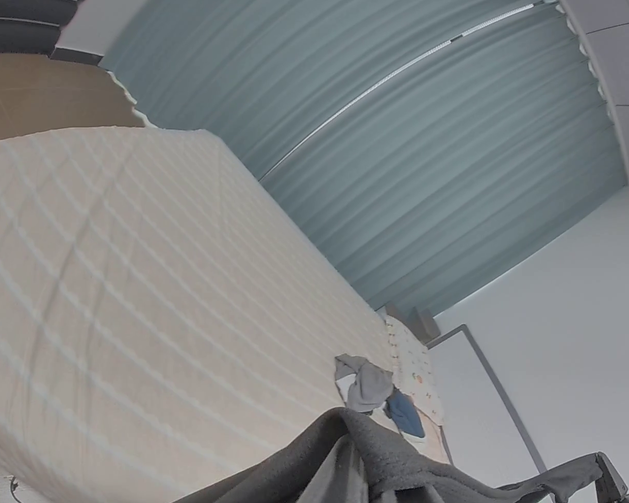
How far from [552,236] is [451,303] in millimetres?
1047

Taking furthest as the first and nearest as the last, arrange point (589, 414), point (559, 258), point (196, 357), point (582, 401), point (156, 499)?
point (559, 258)
point (582, 401)
point (589, 414)
point (196, 357)
point (156, 499)

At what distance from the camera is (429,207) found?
1.735 meters

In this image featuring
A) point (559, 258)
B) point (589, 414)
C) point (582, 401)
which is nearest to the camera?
point (589, 414)

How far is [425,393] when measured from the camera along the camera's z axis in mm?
1187

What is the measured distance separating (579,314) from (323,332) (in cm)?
153.3

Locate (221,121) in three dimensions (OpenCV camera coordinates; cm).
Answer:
(-61.2, -84.6, 168.3)

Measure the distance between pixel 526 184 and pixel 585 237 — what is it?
26.07 inches

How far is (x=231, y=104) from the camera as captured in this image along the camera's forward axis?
1642mm

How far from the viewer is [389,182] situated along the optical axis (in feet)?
5.616

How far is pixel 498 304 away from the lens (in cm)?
162.9

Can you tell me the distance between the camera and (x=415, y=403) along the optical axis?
45.64 inches

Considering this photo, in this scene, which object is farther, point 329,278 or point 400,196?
point 400,196

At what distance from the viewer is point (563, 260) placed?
1.450 meters

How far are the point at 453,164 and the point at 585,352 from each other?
1.419m

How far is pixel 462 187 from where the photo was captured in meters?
1.658

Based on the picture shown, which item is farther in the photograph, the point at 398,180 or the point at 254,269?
the point at 398,180

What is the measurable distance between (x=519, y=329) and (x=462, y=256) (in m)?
0.696

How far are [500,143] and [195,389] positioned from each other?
2.083 m

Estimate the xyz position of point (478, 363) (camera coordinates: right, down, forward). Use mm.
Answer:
(1017, 685, 1365)

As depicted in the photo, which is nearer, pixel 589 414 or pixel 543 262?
pixel 589 414

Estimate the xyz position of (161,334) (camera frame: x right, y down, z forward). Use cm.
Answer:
(-30.3, 14.8, 48.0)

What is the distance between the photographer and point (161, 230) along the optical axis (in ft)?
2.194
